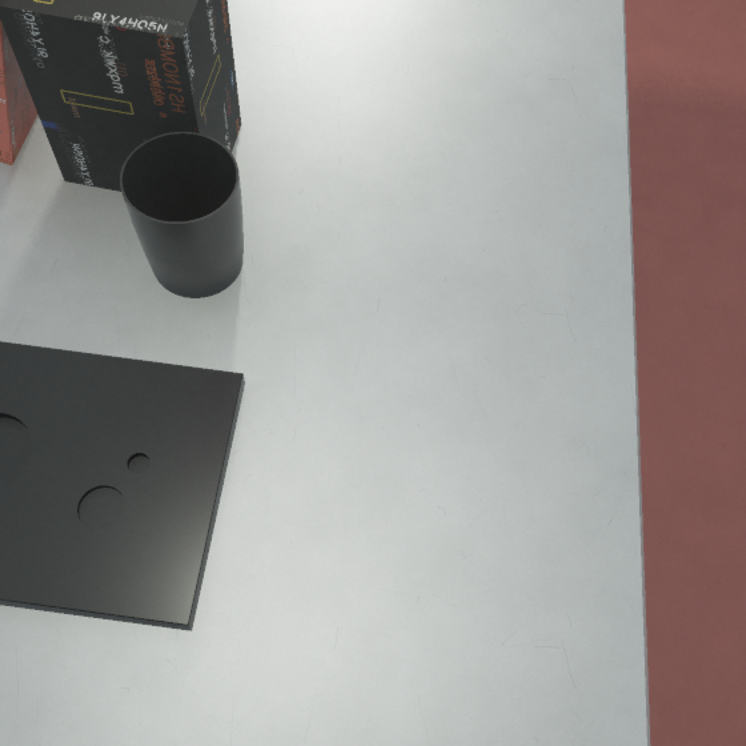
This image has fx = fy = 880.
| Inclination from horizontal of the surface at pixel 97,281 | 0° |
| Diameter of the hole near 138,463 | 1 cm |
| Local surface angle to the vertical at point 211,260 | 3° |
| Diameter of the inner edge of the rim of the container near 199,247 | 5 cm |
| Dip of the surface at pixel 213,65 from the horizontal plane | 90° |
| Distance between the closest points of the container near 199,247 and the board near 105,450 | 4 cm |
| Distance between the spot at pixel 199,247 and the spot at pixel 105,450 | 10 cm |
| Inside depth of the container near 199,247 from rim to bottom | 6 cm |
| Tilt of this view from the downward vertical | 28° |
